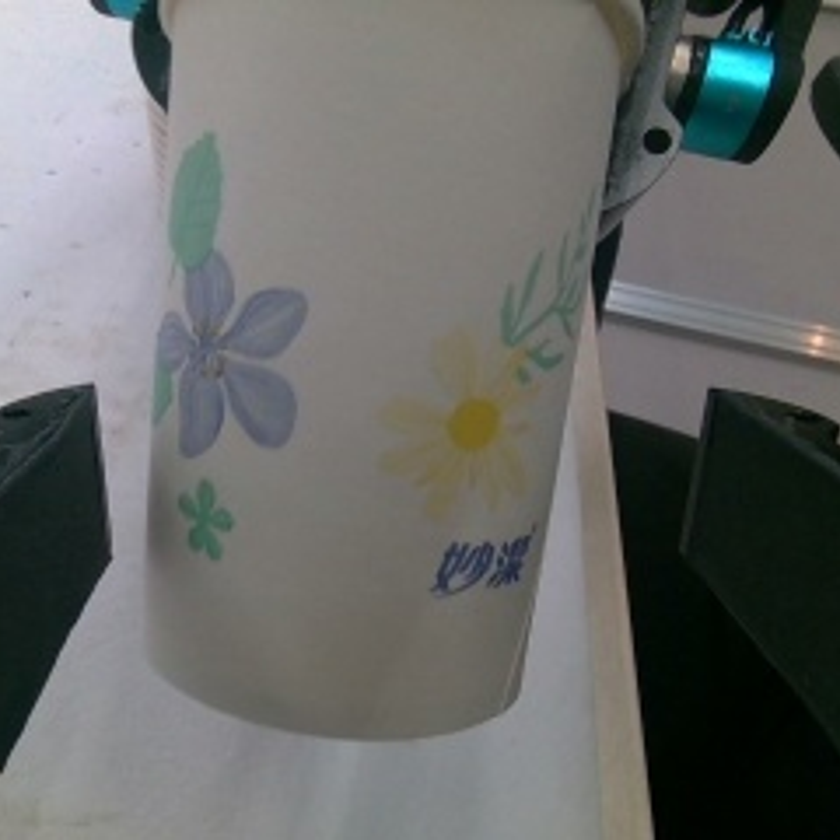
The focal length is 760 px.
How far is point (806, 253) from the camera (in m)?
1.30
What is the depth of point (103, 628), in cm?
19.3
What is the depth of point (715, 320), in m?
1.16
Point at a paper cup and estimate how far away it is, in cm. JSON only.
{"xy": [393, 124], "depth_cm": 7.5}
